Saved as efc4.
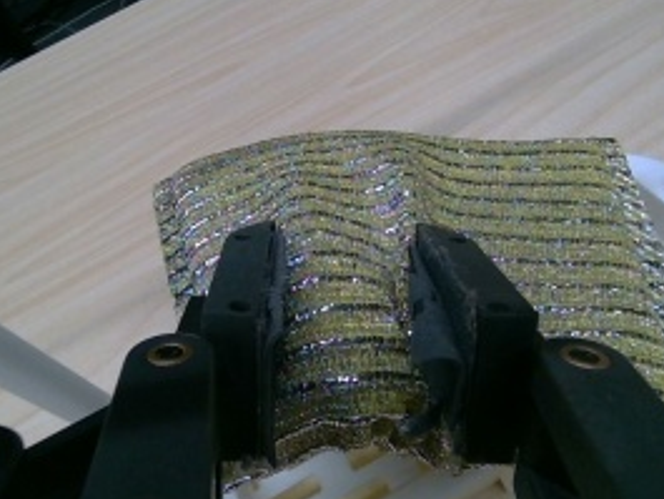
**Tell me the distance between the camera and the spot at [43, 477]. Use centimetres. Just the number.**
6.2

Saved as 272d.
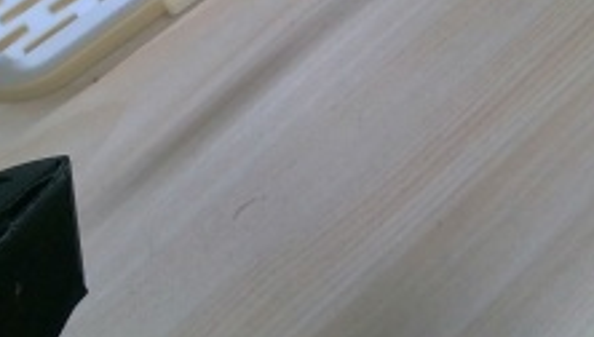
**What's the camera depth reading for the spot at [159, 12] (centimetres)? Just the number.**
21.6

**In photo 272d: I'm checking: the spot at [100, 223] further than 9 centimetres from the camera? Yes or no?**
Yes

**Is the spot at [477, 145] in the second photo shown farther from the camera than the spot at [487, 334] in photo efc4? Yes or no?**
Yes

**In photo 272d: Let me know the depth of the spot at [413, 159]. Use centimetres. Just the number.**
19.1

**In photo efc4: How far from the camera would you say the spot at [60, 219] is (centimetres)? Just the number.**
24.4

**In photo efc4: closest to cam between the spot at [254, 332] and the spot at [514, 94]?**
spot at [254, 332]

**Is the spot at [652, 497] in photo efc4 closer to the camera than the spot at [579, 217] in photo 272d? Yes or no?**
Yes

